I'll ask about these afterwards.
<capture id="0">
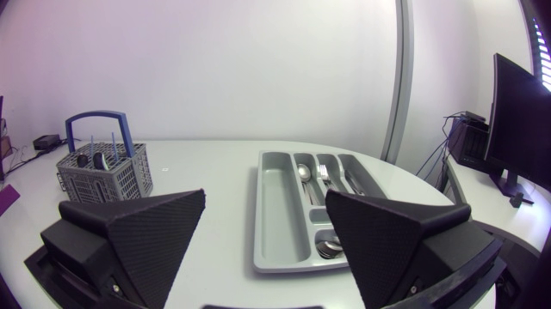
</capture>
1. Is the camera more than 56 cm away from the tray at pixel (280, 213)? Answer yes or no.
no
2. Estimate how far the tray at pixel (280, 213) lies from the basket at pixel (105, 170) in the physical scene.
35.6 cm
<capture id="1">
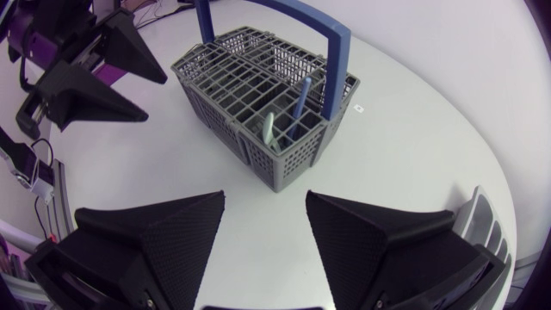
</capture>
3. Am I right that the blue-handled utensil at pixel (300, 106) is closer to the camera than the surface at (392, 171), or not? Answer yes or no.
yes
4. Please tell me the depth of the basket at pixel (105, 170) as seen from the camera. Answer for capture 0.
26.8 cm
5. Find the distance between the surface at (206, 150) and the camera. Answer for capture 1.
30.8 cm
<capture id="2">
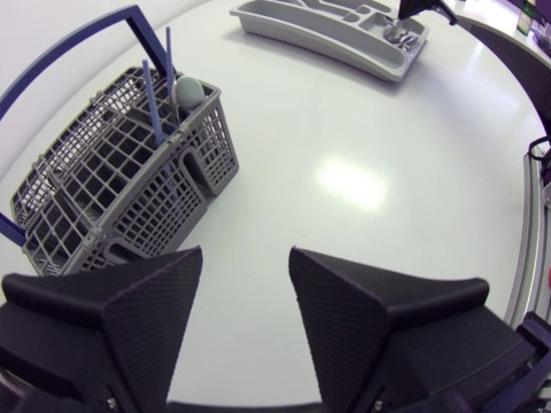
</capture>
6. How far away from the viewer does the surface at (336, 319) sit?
6.6 cm
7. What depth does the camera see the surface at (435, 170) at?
29.3 cm
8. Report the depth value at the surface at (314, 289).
8.3 cm
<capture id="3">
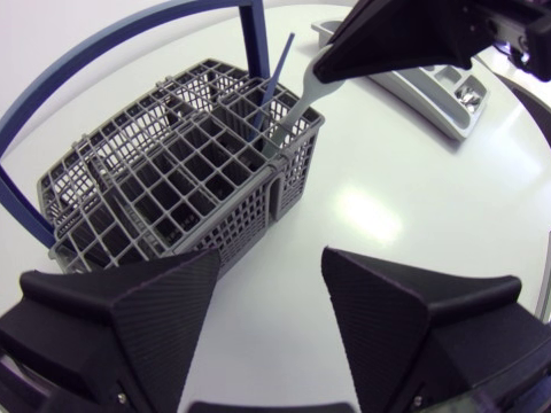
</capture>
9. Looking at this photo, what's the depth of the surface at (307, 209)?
29.0 cm
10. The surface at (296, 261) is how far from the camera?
26.3 cm
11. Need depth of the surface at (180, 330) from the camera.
7.0 cm
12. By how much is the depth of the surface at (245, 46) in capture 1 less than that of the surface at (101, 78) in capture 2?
18.1 cm
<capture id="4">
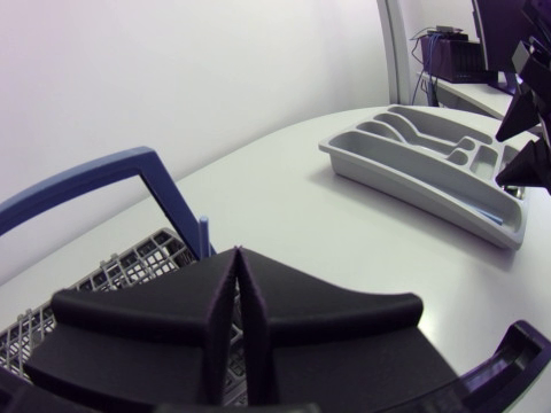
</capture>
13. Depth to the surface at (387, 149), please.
40.8 cm
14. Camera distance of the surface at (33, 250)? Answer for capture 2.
14.7 cm
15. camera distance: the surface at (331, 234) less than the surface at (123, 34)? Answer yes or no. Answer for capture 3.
no
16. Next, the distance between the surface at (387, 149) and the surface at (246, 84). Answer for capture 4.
38.4 cm
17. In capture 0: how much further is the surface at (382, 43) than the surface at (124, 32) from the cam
13.9 cm
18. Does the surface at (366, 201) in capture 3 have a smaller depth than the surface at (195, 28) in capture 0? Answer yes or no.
yes
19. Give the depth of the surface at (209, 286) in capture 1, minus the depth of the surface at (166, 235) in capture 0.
14.2 cm
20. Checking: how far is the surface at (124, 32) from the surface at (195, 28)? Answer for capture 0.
35.2 cm
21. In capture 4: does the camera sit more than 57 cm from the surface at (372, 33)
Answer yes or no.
yes
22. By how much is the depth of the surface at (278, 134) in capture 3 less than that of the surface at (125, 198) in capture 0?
11.6 cm
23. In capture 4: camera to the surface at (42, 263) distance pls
36.1 cm
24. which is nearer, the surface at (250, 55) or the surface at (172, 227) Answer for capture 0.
the surface at (172, 227)
